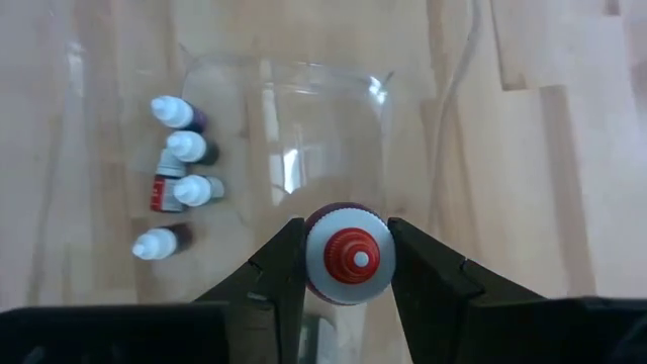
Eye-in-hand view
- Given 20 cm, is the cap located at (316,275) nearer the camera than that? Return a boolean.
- true
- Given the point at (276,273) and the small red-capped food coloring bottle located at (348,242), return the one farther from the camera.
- the small red-capped food coloring bottle located at (348,242)
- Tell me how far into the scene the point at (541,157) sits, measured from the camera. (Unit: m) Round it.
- 0.22 m
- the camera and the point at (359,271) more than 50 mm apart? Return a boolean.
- true
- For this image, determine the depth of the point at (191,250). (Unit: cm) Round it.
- 22 cm
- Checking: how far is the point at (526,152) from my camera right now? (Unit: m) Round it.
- 0.22 m
